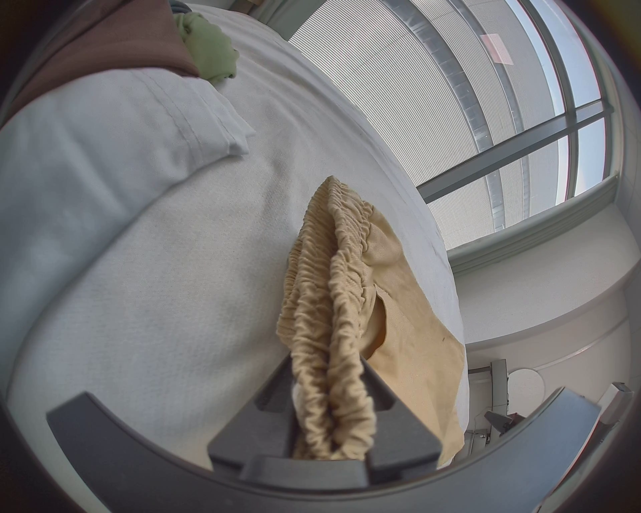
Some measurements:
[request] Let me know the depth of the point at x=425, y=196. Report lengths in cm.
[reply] Roughly 114 cm
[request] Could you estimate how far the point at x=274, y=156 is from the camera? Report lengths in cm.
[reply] Roughly 13 cm
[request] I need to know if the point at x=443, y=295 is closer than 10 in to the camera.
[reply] No
